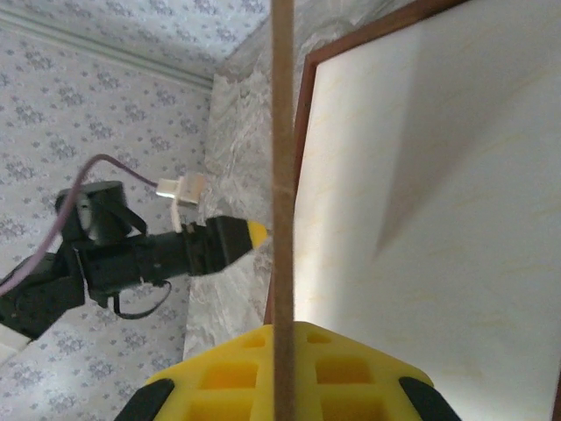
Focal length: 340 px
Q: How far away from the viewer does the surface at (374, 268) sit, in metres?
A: The camera is 0.333 metres from the surface at (374, 268).
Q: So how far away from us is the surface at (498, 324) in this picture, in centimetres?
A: Depth: 23.3 centimetres.
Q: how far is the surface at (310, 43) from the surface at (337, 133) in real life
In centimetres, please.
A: The distance is about 16.4 centimetres.
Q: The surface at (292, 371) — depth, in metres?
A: It's 0.061 metres away.
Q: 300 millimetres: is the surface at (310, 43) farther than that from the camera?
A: yep
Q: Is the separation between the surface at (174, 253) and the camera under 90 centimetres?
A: yep
